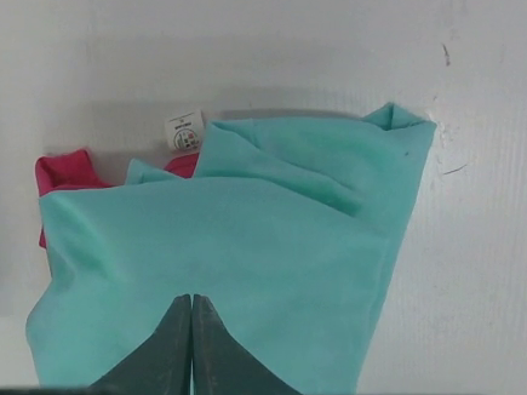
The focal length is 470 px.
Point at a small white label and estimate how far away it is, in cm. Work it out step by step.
Location: (184, 130)
Opposite edges: (181, 115), (189, 150)
Apparent size = √((189 − 181)² + (150 − 115)²) = 36 px
True size ≈ 2.3 cm
Distance from the camera = focal length × true size / apparent size = 470 × 2.3 / 36 = 30.0 cm
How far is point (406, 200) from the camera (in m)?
0.28
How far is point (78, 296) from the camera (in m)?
0.26
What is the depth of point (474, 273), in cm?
30.6
